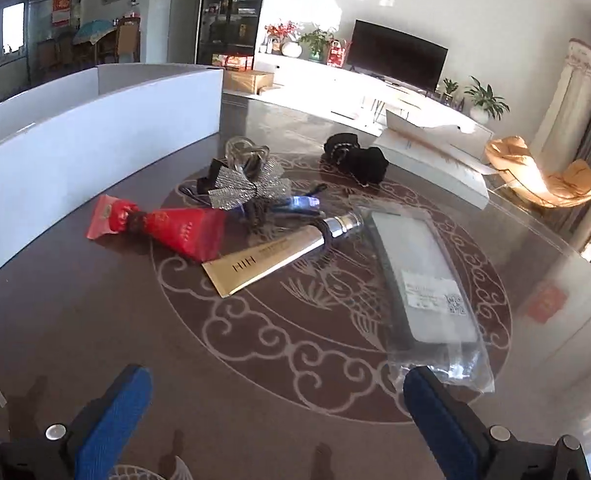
Q1. In this picture, how far from the camera is point 168,322, in inches? Just the number.
A1. 7.0

Q2. Is it the case that point 33,233 is closer to the camera than point 164,108?
A2. Yes

Q3. Give me the range from the camera to point 287,171. Use inches. Just the number.
A3. 14.2

Q4. How much more depth does point 486,231 have than point 81,216, in inches? Just the number.
A4. 5.0

Q5. Kindly provide the distance between point 486,231 and point 287,171. Use inches. Just the number.
A5. 11.3

Q6. How far away from the viewer does point 468,177 sit, in inches? Just the number.
A6. 17.5

Q7. Measure the straight-line distance from point 468,177 to point 81,216. Use inches. Just the number.
A7. 21.5

